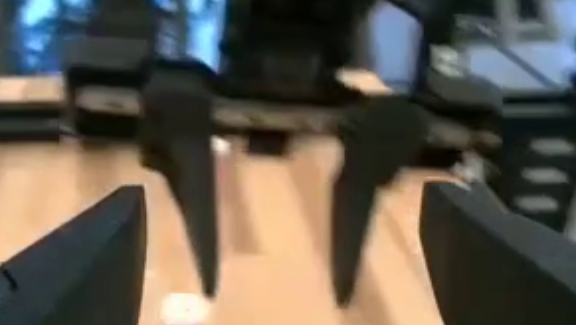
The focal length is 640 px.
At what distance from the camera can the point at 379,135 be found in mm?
259

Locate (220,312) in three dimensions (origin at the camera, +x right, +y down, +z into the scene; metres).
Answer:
(-0.054, 0.115, 0.508)

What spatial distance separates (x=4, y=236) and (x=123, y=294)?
52.7 cm

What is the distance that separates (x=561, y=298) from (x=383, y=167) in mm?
188

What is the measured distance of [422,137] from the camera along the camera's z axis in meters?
0.262

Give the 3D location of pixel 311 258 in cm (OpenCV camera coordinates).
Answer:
(1.9, 8.2, 57.4)

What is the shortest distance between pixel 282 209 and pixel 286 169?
7.5cm

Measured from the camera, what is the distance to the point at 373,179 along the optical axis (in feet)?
0.852

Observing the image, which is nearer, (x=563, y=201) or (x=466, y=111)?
(x=466, y=111)

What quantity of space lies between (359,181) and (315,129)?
3.3cm

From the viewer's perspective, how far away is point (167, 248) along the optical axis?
56.9cm

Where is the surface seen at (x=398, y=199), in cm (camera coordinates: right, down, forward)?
(11.0, 3.5, 67.1)

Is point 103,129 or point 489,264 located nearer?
point 489,264

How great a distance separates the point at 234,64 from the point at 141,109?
0.144 ft

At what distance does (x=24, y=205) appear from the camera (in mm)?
601

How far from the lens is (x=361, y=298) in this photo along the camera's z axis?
538mm

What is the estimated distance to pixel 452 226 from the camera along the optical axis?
9.7 centimetres

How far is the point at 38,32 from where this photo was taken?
2.589 metres

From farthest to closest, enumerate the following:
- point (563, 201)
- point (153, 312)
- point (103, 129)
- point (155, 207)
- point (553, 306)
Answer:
point (563, 201) → point (155, 207) → point (153, 312) → point (103, 129) → point (553, 306)

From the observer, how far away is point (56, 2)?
278.8 centimetres

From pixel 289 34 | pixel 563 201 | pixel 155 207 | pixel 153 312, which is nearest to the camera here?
pixel 289 34

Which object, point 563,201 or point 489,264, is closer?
point 489,264

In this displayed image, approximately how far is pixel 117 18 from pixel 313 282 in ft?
1.066
